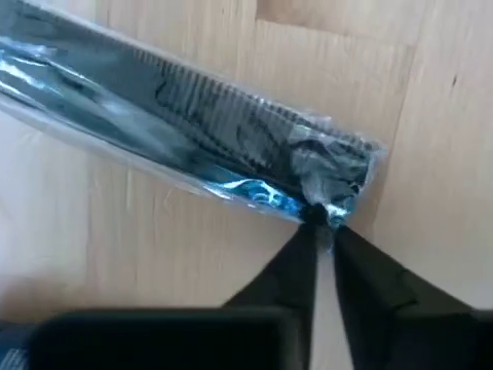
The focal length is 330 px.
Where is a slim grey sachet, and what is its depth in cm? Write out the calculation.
Position in the image: (184, 113)
Opposite edges: (143, 157), (181, 65)
Span in the image = √((181 - 143)² + (157 - 65)²) = 100 px
Physical span ≈ 3.0 cm
Depth = focal length × physical span / span in the image = 330 × 3.0 / 100 = 9.9 cm
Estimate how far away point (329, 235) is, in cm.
10.6
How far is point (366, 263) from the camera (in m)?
0.08
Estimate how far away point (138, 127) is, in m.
0.10
